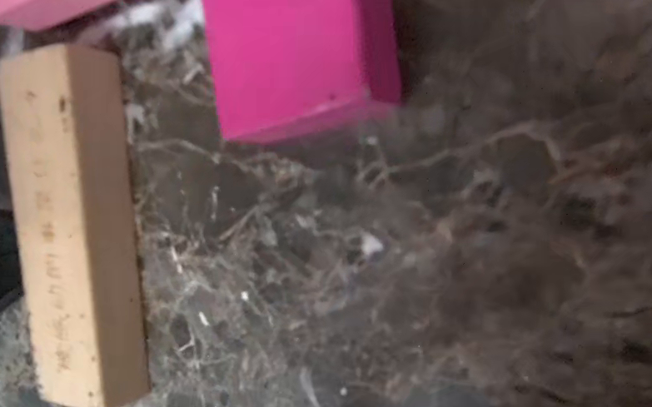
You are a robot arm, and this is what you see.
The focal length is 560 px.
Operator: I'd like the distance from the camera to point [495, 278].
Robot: 9.2cm
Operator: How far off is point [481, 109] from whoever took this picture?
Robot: 9.3cm
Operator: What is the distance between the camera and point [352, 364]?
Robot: 10.6cm
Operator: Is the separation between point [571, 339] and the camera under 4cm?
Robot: no
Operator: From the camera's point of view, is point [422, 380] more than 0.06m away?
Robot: yes
